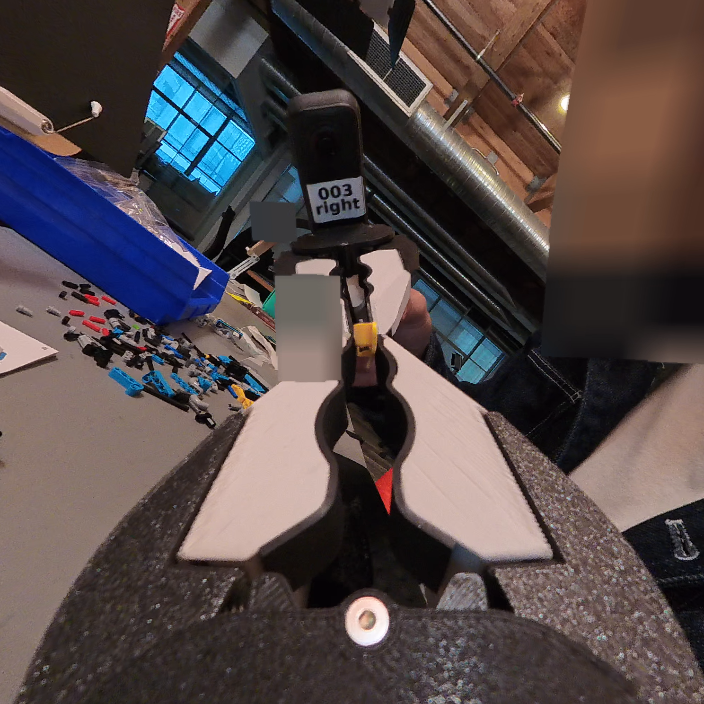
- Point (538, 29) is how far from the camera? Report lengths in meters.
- 2.876 m
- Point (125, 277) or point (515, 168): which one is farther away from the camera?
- point (515, 168)
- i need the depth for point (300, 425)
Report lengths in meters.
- 0.091 m
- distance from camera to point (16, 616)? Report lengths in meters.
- 0.149 m
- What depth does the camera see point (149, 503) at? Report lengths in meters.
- 0.073 m
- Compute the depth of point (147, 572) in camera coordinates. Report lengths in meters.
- 0.061 m
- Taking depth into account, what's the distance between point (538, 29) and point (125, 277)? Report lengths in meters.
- 3.660 m
